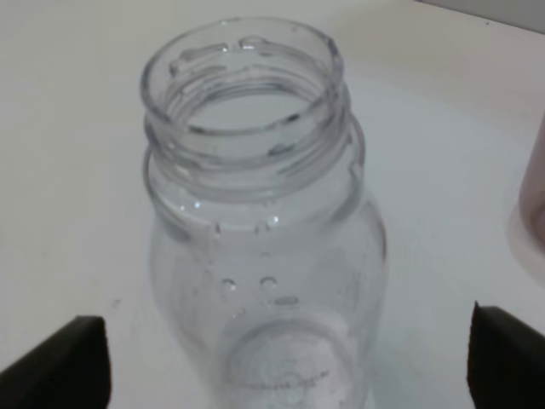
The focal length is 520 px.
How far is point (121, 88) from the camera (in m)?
0.372
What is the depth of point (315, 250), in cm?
27.3
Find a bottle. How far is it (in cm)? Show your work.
Pixel: (263, 230)
Opposite edges: (155, 224), (375, 207)
Apparent size = sqrt((375 - 155)^2 + (224 - 207)^2) = 221 px
Actual size ≈ 12.5 cm
Distance = focal length * actual size / apparent size = 520 * 12.5 / 221 = 29.4 cm
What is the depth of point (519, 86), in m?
0.354
